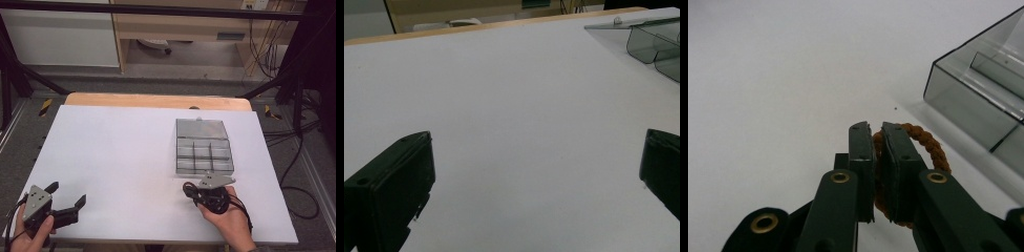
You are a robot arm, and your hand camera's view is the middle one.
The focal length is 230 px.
Which is the more distant of point (505, 216) and the box seen at (679, 47)? Reply in plain English. Of point (505, 216) and the box seen at (679, 47), the more remote from the camera is the box seen at (679, 47).
Say whether point (570, 87) is located less than 50 cm from the camera that shot this. Answer yes or no. Yes
I'm wondering how far point (541, 14) is from the box seen at (679, 47). Reply in plain English. Straight-line distance, the box seen at (679, 47) to point (541, 14): 144.3 cm.
What's the z-distance of point (493, 101) from the camera? Reply in plain English. From the lens, point (493, 101) is about 28.1 cm away.
Estimate the camera's range to point (608, 93). Reply in plain English. The camera is separated from point (608, 93) by 29.4 cm.
Of the two, point (359, 102) and point (541, 14), which one is farther back? Reply in plain English. Of point (359, 102) and point (541, 14), the one with the larger depth is point (541, 14).
